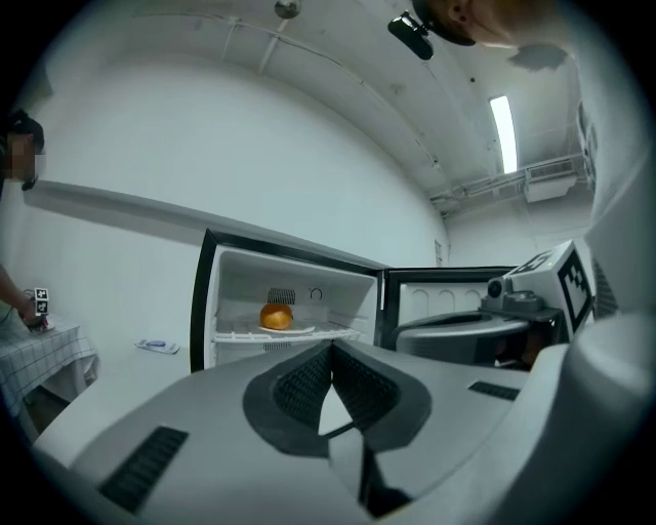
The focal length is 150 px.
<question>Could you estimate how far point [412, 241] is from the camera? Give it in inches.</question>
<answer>Around 72.4 in</answer>
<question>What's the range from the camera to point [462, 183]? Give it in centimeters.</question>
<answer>Around 210.6 cm</answer>
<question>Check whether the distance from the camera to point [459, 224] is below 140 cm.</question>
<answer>No</answer>
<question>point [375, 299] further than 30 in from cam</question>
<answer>No</answer>
